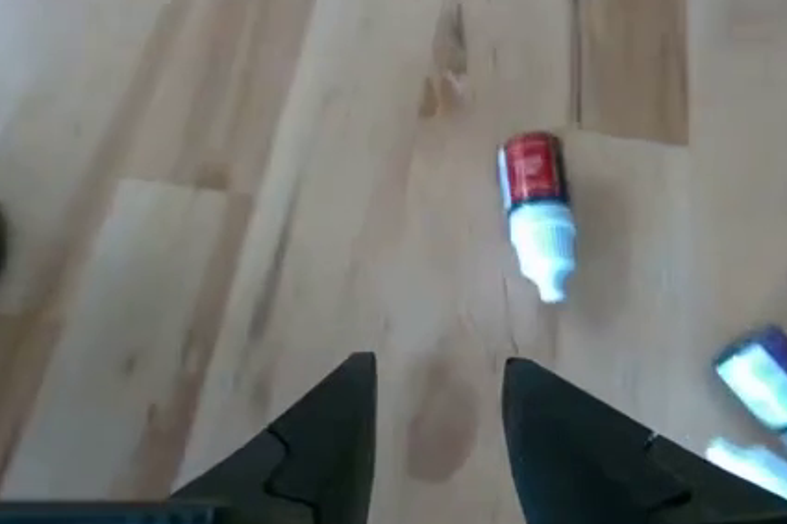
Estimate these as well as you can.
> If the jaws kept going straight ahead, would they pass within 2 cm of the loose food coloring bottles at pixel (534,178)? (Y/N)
N.
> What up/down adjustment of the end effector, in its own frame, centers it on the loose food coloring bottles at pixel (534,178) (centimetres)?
Up: 2.5 cm.
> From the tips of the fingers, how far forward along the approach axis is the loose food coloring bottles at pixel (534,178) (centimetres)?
Approximately 7.7 cm.
